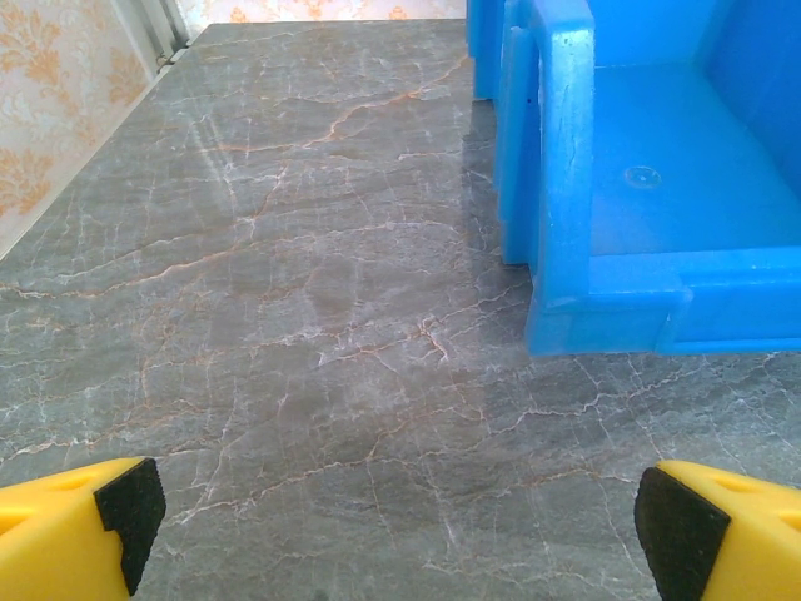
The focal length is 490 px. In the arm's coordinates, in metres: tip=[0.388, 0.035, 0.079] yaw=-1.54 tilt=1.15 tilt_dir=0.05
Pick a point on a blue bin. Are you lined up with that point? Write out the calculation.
Blue bin: at (648, 113)
Going straight down, the gripper lands at: (413, 566)
Offset right in the picture ≈ 0.138 m
Offset up in the picture ≈ 0.227 m
Picture right, in the arm's axes = (cos(yaw), sin(yaw)) = (cos(-1.54), sin(-1.54)) = (0.031, -1.000)
Picture up, in the arm's axes = (-sin(yaw), cos(yaw)) = (1.000, 0.031)
Move = offset right · picture right + offset up · picture up = 0.138 · (0.031, -1.000) + 0.227 · (1.000, 0.031) = (0.231, -0.131) m
Goal = tip + move = (0.388, 0.035) + (0.231, -0.131) = (0.619, -0.096) m
Length of the move = √(0.231² + (-0.131)²) = 0.266 m
Lined up (within 0.02 m)? 0.266 ≥ 0.02, so no
